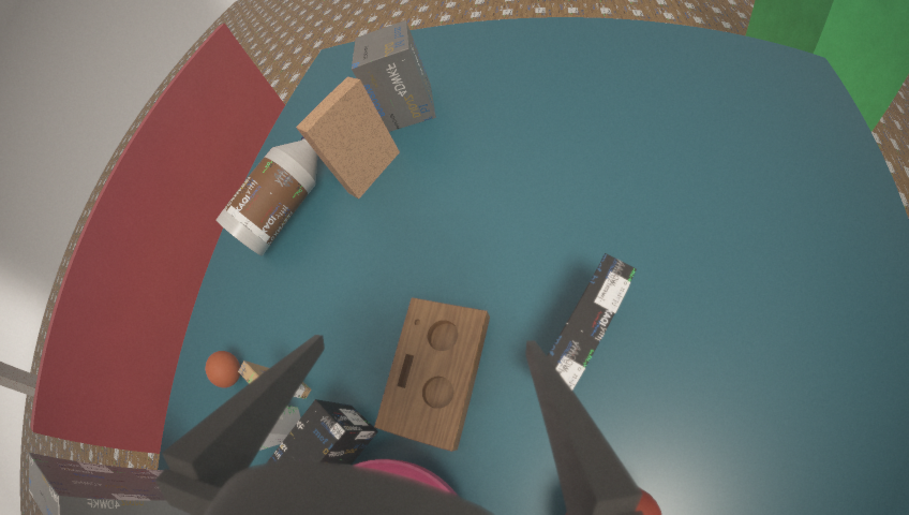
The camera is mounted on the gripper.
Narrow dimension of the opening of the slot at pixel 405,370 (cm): 0.7 cm
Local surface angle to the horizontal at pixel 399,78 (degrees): 90 deg
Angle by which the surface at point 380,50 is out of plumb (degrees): 89 deg
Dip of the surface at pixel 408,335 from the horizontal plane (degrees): 0 deg
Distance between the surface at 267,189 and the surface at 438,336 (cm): 22.8 cm
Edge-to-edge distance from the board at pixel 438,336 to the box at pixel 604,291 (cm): 4.6 cm
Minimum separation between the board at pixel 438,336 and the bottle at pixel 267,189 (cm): 17.6 cm
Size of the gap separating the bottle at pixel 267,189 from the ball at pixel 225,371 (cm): 10.7 cm
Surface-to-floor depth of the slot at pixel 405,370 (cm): 1.0 cm
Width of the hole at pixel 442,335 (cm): 2.4 cm
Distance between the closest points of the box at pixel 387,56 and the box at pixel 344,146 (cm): 2.6 cm
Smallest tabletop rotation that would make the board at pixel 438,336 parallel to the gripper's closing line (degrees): 77 deg
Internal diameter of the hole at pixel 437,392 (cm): 2.4 cm
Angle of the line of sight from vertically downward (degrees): 29 deg
